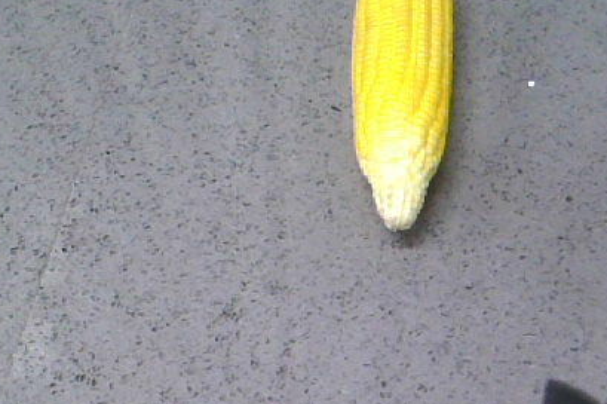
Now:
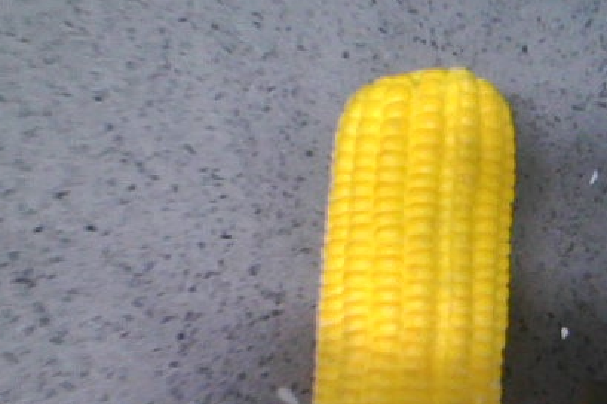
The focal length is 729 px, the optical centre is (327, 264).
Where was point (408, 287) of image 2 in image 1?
[403, 0]
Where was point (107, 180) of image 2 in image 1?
[239, 23]
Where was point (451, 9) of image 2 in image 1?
out of view
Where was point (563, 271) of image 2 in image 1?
[498, 57]
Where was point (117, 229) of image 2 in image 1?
[244, 41]
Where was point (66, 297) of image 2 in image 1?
[214, 67]
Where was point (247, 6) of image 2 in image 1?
out of view
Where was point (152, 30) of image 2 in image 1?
out of view
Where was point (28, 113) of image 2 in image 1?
out of view
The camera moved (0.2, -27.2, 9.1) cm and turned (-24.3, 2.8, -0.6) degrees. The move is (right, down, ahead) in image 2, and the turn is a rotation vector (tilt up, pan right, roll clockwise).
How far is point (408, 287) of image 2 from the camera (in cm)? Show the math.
Same point in image 1: (403, 0)
Lens distortion: small
Corrected for the turn = (403, 0) rotated by (24.3, -2.8, 0.6) degrees = (390, -441)
Shift in y = -441 − 287 = -728 px
Pixels from centre = -441 − 264 = -705 px
Depth = (focal length × move down − pixels from centre × move ahead) ÷ shift = (729 × (-27.2) − (-705) × 9.1) ÷ (-728) = (-19828.8 − (-6415.5)) ÷ (-728) = -13413.3 ÷ (-728) = 18.4 cm
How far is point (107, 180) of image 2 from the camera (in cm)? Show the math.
Same point in image 1: (239, 23)
Lens distortion: small
Corrected for the turn = (239, 23) rotated by (24.3, -2.8, 0.6) degrees = (176, -412)
Shift in y = -412 − 180 = -592 px
Pixels from centre = -412 − 264 = -676 px
Depth = (focal length × move down − pixels from centre × move ahead) ÷ shift = (729 × (-27.2) − (-676) × 9.1) ÷ (-592) = (-19828.8 − (-6151.6)) ÷ (-592) = -13677.2 ÷ (-592) = 23.1 cm
